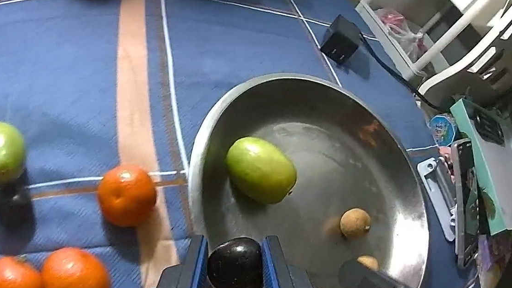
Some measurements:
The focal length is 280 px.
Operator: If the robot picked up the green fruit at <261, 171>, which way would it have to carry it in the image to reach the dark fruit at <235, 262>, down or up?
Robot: Down.
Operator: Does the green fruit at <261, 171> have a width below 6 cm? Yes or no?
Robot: Yes.
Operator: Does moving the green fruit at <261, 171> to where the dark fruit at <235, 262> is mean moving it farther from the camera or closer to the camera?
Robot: Closer.
